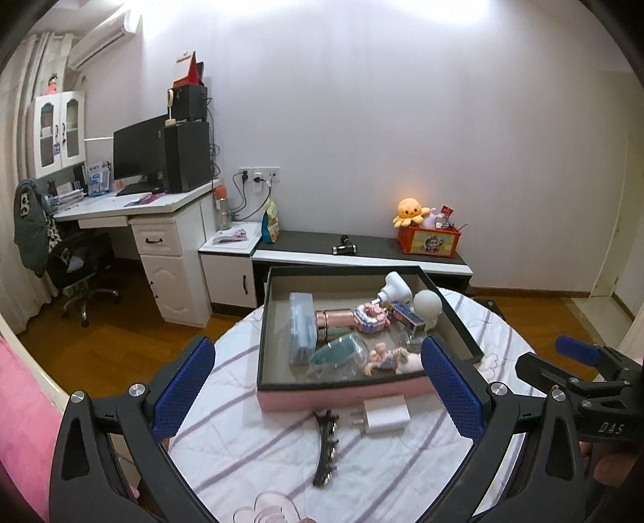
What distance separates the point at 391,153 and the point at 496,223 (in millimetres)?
878

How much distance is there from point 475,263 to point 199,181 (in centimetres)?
182.7

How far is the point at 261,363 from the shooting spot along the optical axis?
0.251m

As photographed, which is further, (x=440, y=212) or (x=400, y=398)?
(x=440, y=212)

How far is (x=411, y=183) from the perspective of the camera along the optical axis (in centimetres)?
129.2

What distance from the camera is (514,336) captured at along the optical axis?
0.331 m

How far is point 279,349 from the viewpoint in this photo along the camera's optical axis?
325 millimetres

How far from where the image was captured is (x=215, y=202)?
1302 millimetres

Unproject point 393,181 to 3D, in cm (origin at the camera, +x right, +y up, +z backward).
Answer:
(43.8, 47.0, -129.9)

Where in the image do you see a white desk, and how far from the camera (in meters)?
[161,205], 0.907 meters

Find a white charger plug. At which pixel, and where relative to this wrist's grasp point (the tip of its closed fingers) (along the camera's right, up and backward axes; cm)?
[384,416], offset (7.4, -12.8, -9.2)

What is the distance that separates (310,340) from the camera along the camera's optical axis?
276 millimetres

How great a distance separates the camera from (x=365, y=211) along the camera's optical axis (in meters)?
1.394

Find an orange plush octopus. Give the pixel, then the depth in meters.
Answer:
(411, 211), 1.205 meters

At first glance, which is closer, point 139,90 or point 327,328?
point 327,328

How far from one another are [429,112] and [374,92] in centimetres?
32.5

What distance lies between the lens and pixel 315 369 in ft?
0.928

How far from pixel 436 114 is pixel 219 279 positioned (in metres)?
1.509

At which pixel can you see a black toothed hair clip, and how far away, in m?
(326, 451), 0.197 m

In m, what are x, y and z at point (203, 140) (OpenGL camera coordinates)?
(-0.610, 0.673, -1.124)
